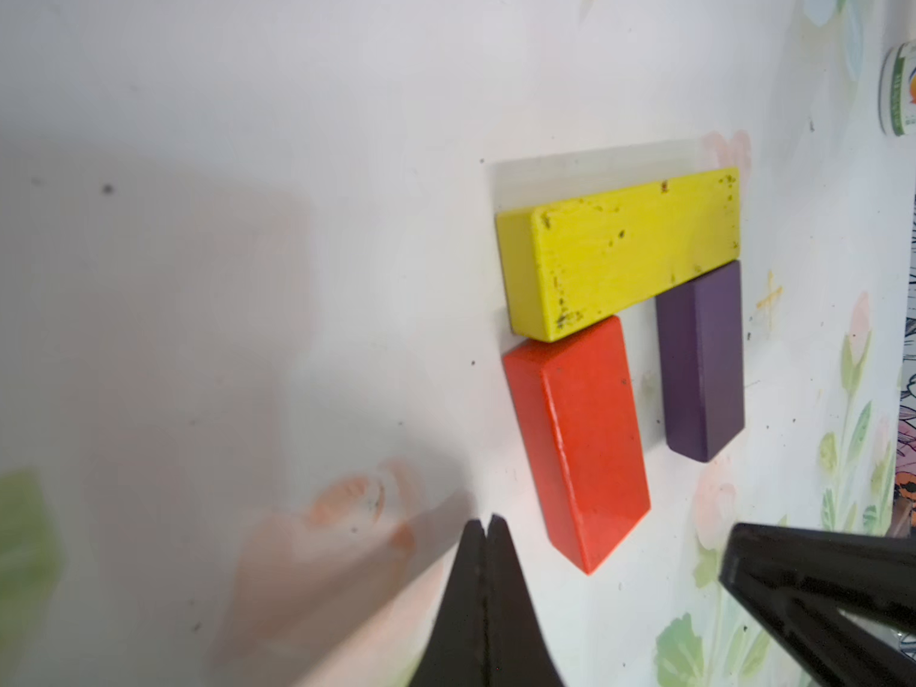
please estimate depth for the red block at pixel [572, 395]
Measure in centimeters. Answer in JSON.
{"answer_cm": 9.6}
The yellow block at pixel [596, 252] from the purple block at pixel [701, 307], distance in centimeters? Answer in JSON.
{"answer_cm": 5.1}
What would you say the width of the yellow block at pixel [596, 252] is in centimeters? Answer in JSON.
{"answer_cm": 2.8}
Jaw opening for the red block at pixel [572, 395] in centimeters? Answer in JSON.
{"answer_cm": 3.1}
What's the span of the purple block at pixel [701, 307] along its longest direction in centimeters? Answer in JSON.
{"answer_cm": 6.0}
